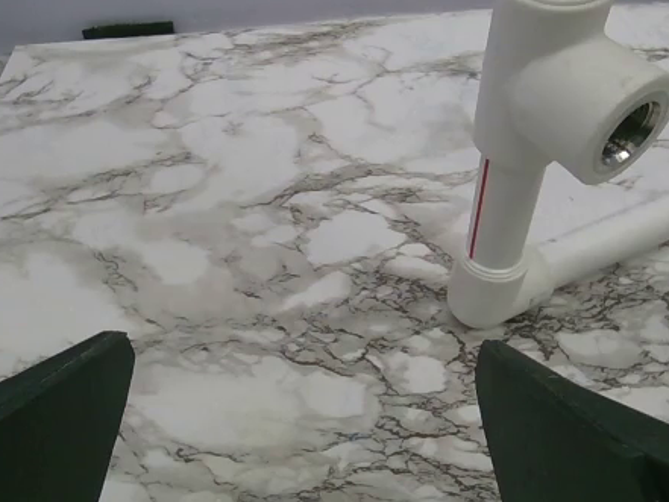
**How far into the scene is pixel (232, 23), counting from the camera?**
The camera is 53.2 centimetres from pixel (232, 23).

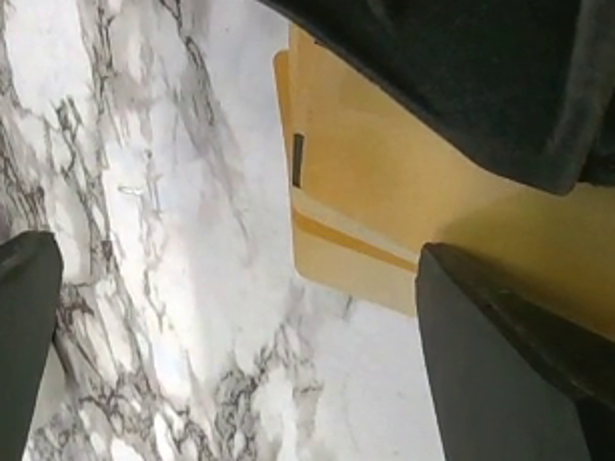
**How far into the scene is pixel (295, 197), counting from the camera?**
The camera is 17.2 centimetres from pixel (295, 197).

